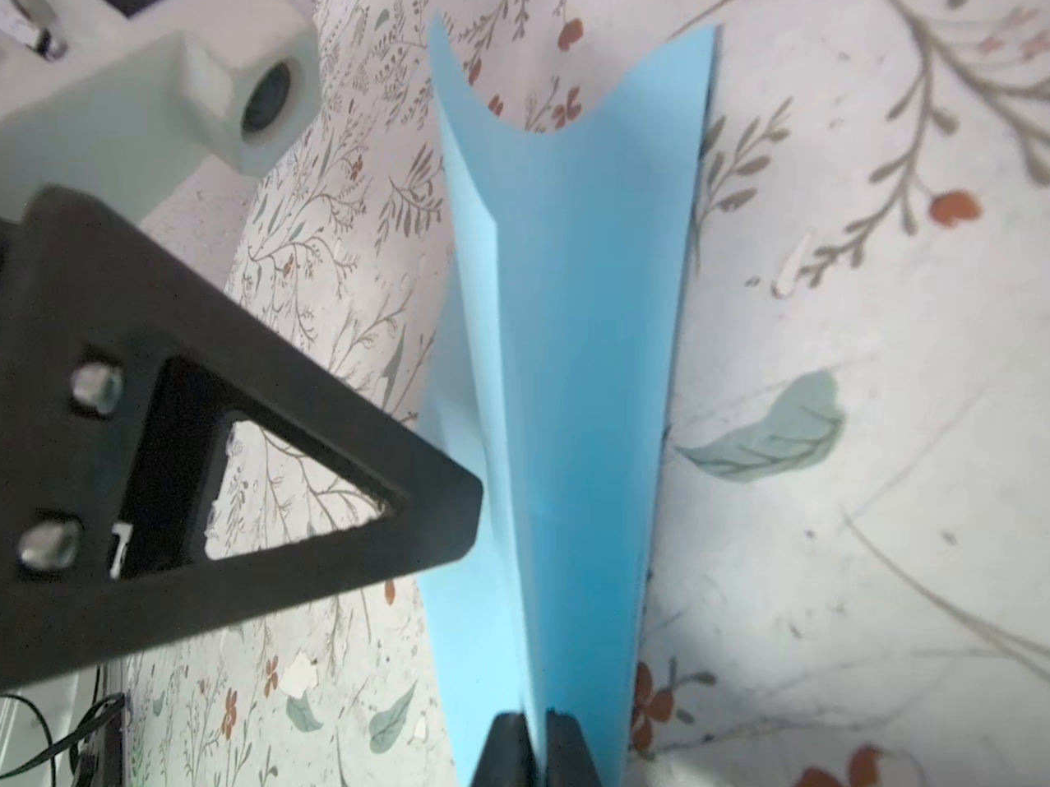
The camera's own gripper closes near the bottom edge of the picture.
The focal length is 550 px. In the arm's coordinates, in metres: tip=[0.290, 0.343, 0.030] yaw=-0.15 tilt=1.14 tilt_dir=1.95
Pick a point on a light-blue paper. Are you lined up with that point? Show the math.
Light-blue paper: at (561, 618)
Going straight down, the gripper lands at: (583, 742)
Gap right in the picture ≈ 0.005 m, ignoring height (the point only appears left of the landing spot because of the viewpoint)
Gap up in the picture ≈ 0.019 m
Picture right, in the arm's axes = (cos(yaw), sin(yaw)) = (cos(-0.15), sin(-0.15)) = (0.989, -0.149)
Picture up, in the arm's axes = (-sin(yaw), cos(yaw)) = (0.149, 0.989)
Move = gap right × picture right + gap up × picture up = 0.005 × (0.989, -0.149) + 0.019 × (0.149, 0.989) = (0.008, 0.018) m
Target = tip + move = (0.290, 0.343) + (0.008, 0.018) = (0.298, 0.361) m
Distance to move = √(0.008² + 0.018²) = 0.01970 m
Lined up (within 0.02 m)? 0.01970 < 0.02, so yes
